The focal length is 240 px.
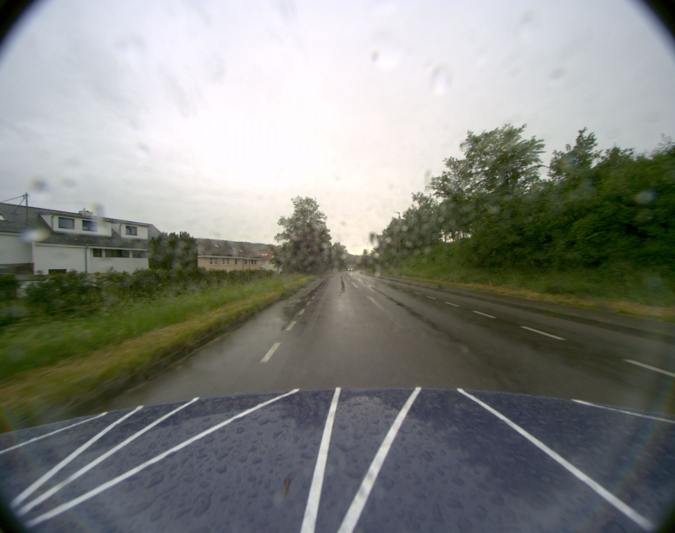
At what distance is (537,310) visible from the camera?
23.8ft

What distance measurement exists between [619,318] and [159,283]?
1601 cm

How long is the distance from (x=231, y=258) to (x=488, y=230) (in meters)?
49.8

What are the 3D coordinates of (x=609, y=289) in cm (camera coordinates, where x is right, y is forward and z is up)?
(879, 769, -64)

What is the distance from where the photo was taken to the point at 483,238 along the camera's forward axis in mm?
13989

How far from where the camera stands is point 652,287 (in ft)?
22.1

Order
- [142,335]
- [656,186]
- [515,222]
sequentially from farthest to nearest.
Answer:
1. [515,222]
2. [656,186]
3. [142,335]

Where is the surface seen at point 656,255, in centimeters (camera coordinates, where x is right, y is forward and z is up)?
(920, 686, 40)

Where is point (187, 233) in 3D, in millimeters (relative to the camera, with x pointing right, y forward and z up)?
(-17831, 28005, 4246)

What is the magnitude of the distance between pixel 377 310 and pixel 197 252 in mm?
26513

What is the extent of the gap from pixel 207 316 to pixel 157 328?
1714 mm

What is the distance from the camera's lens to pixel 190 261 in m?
26.5

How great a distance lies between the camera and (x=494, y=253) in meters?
13.3

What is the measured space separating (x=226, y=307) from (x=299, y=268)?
2600 cm

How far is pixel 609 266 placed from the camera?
8.38 metres

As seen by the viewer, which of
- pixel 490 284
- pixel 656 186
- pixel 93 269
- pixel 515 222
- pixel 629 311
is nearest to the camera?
pixel 629 311

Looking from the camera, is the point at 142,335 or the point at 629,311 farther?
the point at 629,311

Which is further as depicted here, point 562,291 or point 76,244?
point 76,244

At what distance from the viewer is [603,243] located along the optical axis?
863 cm

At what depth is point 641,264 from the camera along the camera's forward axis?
7606 millimetres

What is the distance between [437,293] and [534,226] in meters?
5.39

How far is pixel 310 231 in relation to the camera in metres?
44.9

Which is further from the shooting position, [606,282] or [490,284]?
[490,284]
